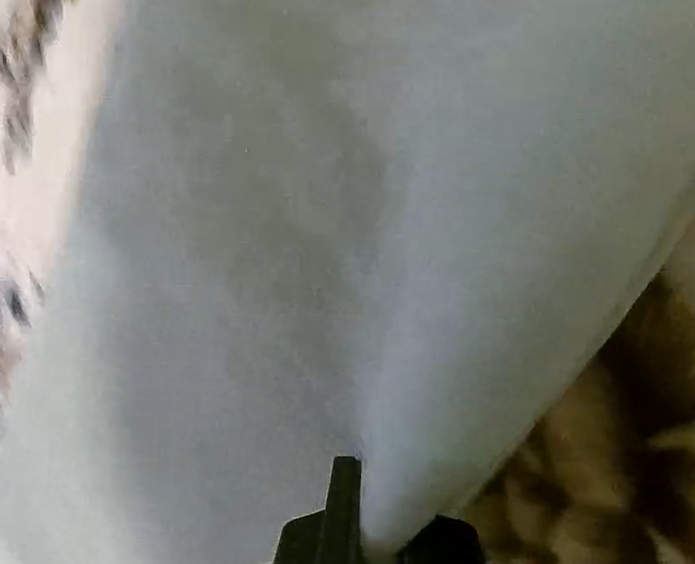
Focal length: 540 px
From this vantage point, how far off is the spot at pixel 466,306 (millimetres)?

96 millimetres

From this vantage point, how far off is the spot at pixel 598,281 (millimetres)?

84 millimetres

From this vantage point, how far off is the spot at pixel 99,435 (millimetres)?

187 millimetres

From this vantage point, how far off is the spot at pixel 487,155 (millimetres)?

92 millimetres

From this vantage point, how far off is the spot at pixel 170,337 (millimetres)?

153 millimetres

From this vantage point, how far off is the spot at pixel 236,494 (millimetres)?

147 millimetres

